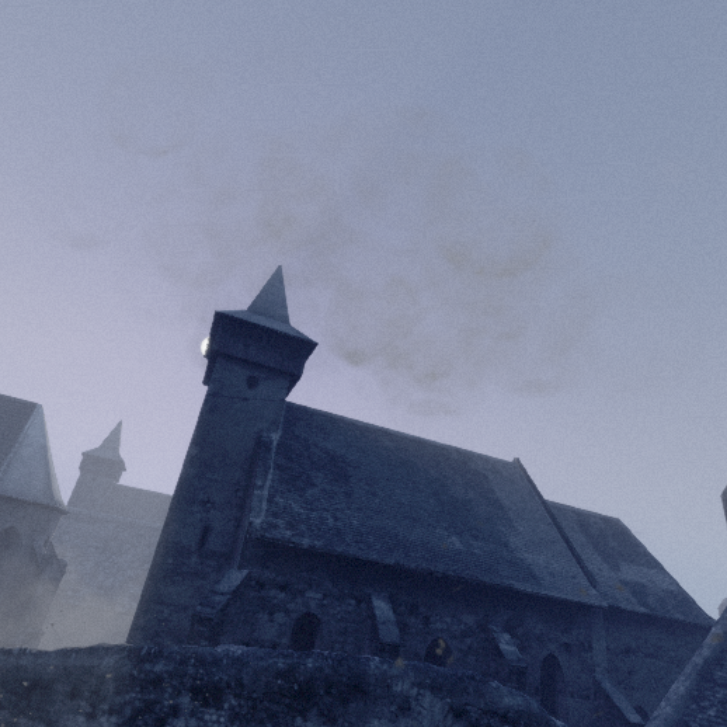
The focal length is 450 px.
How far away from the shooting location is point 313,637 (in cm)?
1303

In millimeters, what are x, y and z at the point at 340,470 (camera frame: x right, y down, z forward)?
(-929, 4231, 17207)

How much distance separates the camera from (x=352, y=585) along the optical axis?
45.1 ft

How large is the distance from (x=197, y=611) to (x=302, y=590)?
3116 millimetres

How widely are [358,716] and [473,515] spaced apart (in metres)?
10.5

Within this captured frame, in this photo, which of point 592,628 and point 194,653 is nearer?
point 194,653

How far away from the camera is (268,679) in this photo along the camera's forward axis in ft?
28.0

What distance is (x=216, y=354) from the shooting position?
58.4 feet

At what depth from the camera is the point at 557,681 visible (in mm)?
15381

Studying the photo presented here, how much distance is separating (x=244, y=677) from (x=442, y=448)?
14.7 m

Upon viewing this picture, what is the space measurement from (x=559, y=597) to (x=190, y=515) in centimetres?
1310

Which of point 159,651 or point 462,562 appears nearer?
point 159,651

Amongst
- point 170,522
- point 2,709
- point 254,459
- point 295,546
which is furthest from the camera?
point 254,459

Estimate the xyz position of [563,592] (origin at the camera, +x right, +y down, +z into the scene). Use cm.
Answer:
(709, 827, 1621)

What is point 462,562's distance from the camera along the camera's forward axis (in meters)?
15.6

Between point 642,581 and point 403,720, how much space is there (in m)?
15.3

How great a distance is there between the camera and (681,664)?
1760cm

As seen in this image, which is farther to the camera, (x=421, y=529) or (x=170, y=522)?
(x=421, y=529)

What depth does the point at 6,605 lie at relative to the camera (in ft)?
57.6

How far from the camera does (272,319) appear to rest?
20.3m

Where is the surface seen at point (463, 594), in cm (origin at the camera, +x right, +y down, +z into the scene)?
(332, 780, 1503)

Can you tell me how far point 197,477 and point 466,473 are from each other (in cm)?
1178

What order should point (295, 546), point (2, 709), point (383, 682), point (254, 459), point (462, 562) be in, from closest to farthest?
point (2, 709)
point (383, 682)
point (295, 546)
point (462, 562)
point (254, 459)
